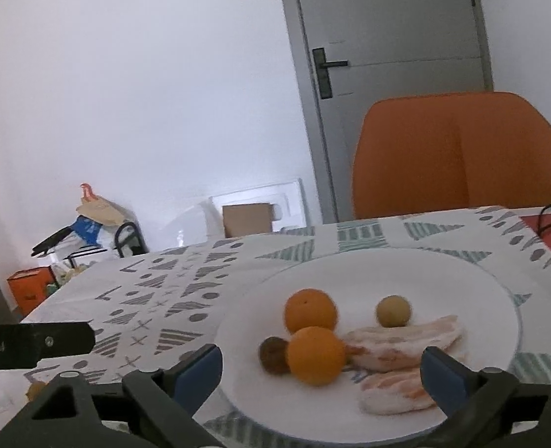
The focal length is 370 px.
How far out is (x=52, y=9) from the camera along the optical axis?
160.6 centimetres

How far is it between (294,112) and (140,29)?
36.12 inches

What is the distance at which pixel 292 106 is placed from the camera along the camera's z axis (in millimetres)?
1614

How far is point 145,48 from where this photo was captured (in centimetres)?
162.4

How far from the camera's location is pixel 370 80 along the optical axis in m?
1.51

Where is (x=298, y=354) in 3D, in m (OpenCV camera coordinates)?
(0.013, 0.081, 0.221)

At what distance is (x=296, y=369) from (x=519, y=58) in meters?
1.45

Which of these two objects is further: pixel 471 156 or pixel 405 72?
pixel 405 72

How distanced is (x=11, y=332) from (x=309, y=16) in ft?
5.45

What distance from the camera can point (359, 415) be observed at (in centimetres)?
18.6

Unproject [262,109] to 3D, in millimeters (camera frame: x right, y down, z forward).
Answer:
(-69, -528, 1641)

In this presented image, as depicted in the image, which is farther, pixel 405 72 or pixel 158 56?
pixel 158 56

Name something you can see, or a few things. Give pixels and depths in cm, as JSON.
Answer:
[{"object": "small brown fruit", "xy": [274, 355], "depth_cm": 23.8}, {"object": "white plate", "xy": [462, 281], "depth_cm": 25.0}, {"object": "grey door", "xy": [387, 35], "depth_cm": 142.5}, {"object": "orange chair", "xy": [464, 153], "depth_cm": 68.0}, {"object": "yellow-green round fruit", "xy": [392, 310], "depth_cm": 25.3}]

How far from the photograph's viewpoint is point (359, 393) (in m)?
0.20

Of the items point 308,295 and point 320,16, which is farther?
point 320,16

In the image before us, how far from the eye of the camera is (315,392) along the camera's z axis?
21.8 cm

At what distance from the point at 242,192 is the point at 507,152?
4.282 ft

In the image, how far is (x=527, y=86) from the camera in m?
1.08
